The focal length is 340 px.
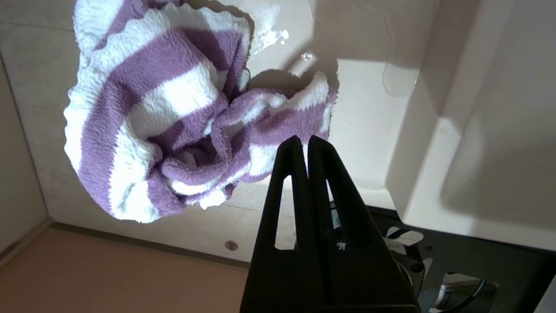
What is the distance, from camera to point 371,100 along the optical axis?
0.238m

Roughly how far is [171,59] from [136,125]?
1.81 inches

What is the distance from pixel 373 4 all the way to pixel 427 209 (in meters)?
0.130

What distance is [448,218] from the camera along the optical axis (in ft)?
0.653

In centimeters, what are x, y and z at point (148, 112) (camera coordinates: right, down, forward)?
(-8.2, -2.8, 21.3)

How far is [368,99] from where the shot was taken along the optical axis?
0.238 metres

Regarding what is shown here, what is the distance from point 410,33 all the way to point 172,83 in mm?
153

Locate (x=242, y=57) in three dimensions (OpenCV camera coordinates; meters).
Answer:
(-0.024, -0.067, 0.229)

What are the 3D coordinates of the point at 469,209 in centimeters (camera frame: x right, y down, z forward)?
(11.4, 3.2, 20.0)

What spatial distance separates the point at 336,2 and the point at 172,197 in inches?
6.46

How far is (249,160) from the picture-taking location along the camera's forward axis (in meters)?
0.234

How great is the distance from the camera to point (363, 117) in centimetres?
24.4

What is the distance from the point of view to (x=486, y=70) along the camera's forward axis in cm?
16.2

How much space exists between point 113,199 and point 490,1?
9.03 inches

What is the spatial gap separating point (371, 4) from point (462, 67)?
0.076m

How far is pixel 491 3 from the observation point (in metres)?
0.152

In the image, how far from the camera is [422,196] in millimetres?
195

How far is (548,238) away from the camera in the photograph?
8.06 inches
